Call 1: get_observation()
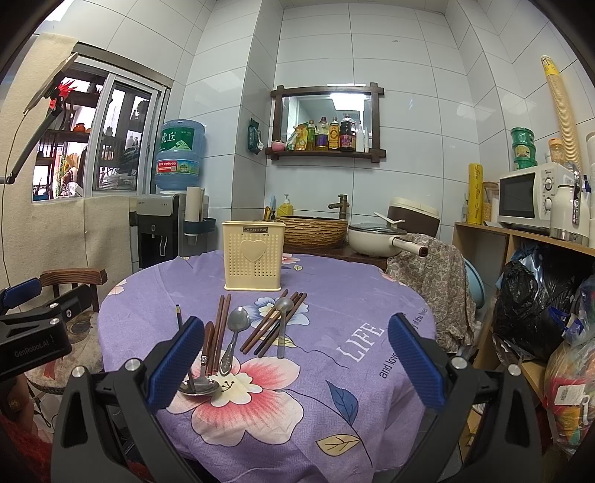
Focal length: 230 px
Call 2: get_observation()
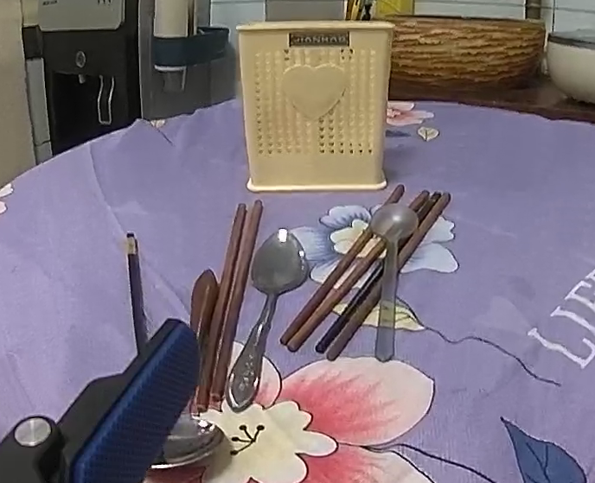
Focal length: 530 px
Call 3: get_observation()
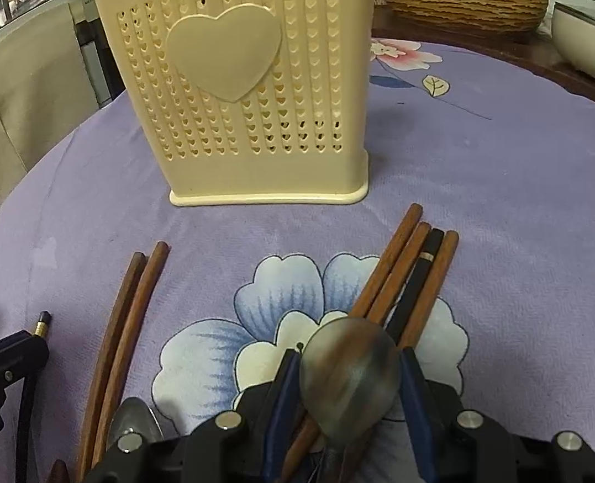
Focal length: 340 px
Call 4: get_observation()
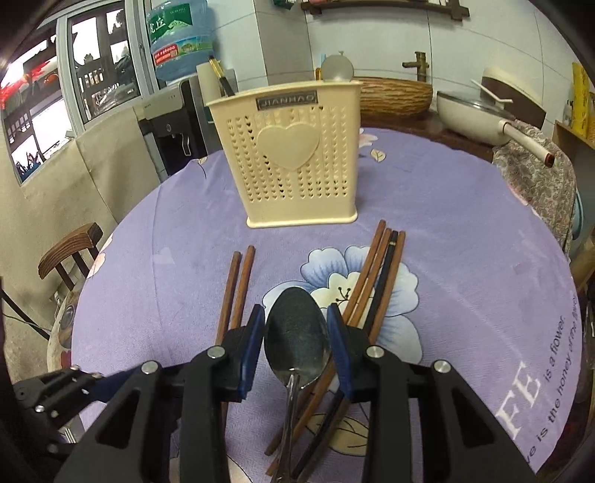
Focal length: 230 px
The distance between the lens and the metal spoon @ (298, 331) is eleven centimetres.
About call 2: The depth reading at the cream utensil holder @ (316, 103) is forty-six centimetres.
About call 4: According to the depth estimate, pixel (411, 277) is nineteen centimetres from the camera.
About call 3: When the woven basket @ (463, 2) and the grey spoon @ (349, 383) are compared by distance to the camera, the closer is the grey spoon.
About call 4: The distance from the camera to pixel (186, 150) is seventy-eight centimetres.
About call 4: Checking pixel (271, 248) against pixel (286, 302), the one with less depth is pixel (286, 302).
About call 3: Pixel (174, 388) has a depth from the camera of thirteen centimetres.
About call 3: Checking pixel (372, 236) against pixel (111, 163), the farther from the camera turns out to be pixel (111, 163).
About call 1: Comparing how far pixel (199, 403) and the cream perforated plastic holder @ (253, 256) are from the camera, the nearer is pixel (199, 403).
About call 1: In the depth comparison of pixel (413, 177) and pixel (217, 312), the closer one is pixel (217, 312).
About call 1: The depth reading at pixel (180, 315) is thirty-five centimetres.
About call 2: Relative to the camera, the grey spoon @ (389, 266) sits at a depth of thirty-five centimetres.
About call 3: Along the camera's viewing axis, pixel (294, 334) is fourteen centimetres out.
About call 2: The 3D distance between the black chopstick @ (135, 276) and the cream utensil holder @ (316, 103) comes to twenty-two centimetres.
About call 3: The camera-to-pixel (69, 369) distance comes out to fourteen centimetres.
